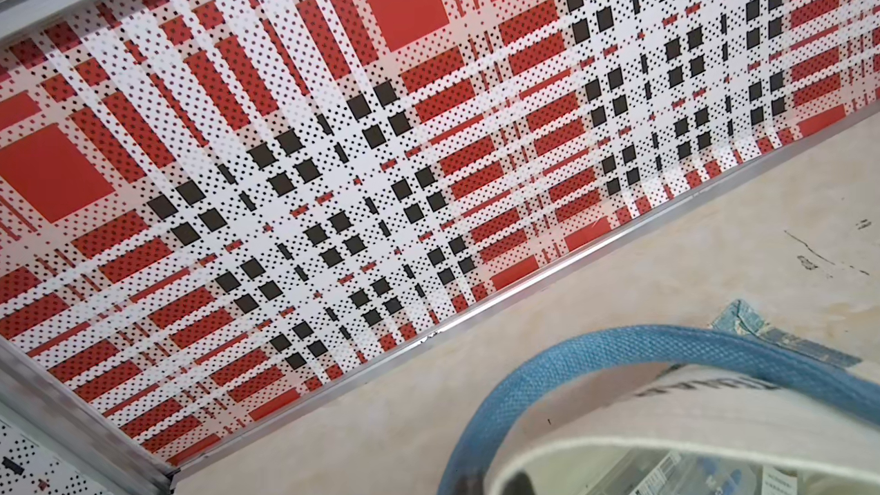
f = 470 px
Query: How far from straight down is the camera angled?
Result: 62 deg.
